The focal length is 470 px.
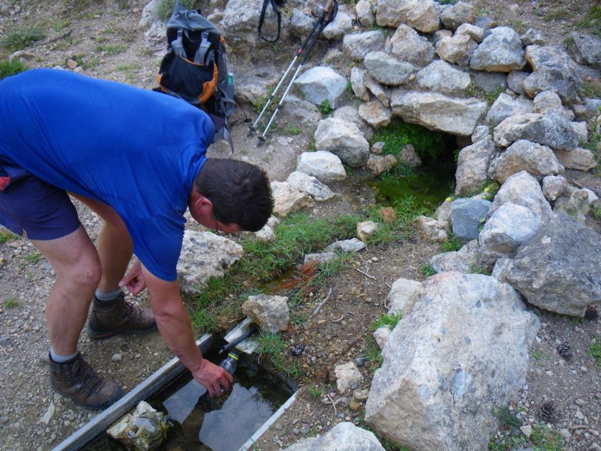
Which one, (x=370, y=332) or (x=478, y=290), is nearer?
(x=478, y=290)

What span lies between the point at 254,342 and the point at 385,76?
3.60 metres

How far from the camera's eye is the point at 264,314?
3.24 meters

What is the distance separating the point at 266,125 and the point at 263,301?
3028 mm

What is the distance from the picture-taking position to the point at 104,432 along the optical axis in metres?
2.86

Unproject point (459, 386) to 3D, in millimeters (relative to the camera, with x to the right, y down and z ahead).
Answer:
(808, 817, 2377)

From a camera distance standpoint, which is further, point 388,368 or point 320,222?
point 320,222

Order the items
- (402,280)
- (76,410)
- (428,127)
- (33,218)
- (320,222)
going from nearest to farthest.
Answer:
(33,218)
(76,410)
(402,280)
(320,222)
(428,127)

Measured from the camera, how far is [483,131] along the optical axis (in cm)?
502

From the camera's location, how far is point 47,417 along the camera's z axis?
2.87 meters

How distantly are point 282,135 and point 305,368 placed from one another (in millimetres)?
3318

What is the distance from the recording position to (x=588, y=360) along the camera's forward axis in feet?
8.79

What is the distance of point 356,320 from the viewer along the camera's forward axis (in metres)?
3.36

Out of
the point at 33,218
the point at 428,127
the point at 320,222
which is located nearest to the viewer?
the point at 33,218

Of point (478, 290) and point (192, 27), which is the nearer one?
point (478, 290)

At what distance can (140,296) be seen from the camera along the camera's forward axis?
3711 millimetres

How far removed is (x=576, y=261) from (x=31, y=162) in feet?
9.78

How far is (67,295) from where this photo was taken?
2574 mm

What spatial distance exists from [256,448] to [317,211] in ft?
8.17

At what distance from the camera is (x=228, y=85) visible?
5449 millimetres

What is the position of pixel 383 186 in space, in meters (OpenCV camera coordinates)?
(0.95, -0.44, 5.34)

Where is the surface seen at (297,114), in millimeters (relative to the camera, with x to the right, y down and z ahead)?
(-40, -1380, 5852)

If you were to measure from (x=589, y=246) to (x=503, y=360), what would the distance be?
0.93 m
